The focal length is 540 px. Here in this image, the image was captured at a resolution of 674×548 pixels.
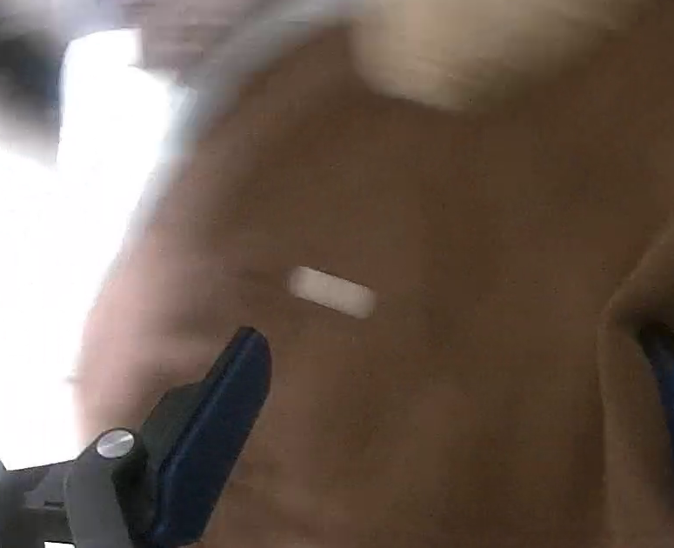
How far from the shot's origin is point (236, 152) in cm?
35.8

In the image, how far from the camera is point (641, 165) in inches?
6.72

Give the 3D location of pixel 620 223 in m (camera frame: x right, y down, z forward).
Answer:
(0.103, -0.017, 0.174)

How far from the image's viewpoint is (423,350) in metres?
0.228

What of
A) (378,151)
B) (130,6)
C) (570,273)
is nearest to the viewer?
(570,273)

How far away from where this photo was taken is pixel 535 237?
0.659 feet

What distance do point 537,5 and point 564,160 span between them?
75 mm

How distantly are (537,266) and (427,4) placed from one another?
143 millimetres

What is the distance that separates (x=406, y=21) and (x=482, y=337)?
0.538ft

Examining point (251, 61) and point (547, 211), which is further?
point (251, 61)

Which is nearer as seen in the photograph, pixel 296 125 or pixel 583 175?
pixel 583 175

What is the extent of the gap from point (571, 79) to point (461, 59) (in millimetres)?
56

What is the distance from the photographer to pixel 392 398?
23.1cm

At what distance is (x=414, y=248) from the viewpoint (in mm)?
246

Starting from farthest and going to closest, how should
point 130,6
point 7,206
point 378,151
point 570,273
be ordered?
point 7,206
point 130,6
point 378,151
point 570,273

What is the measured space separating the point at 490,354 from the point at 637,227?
2.99 inches

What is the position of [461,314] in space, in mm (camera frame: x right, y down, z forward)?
(51, 17, 219)

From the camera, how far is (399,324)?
0.241 m

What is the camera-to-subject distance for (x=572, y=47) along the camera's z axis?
20.2 cm

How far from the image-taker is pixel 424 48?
246mm

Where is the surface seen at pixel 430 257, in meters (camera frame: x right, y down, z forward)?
(0.042, -0.007, 0.238)

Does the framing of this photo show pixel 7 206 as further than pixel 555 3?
Yes

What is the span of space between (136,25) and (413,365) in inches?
19.79
